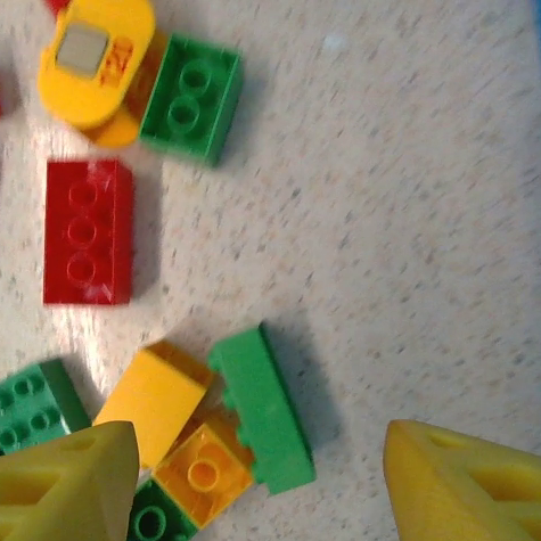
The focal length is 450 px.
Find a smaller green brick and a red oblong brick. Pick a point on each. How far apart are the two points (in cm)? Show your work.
Smaller green brick: pixel (191, 96), depth ≈ 18.7 cm
Red oblong brick: pixel (89, 231), depth ≈ 19.1 cm
Offset in the image plane ≈ 7.2 cm
Depth offset = 19.1 - 18.7 = 0.4 cm
Total distance = √(offset in the image plane² + depth offset²) = √(7.2² + 0.4²) = 7.2 cm
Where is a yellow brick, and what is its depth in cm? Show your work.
Location: (152, 403)
Edges: (118, 381), (186, 424)
Apparent span = √((186 - 118)² + (424 - 381)²) = 80 px
Physical span ≈ 3.1 cm
Depth = focal length × physical span / apparent span = 450 × 3.1 / 80 = 17.4 cm
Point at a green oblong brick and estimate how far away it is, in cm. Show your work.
Location: (263, 406)
Edges: (232, 336), (291, 488)
Apparent span = √((291 - 232)² + (488 - 336)²) = 163 px
Physical span ≈ 6.3 cm
Depth = focal length × physical span / apparent span = 450 × 6.3 / 163 = 17.4 cm
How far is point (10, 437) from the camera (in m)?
0.191
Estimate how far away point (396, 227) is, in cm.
20.1
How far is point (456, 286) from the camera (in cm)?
19.8
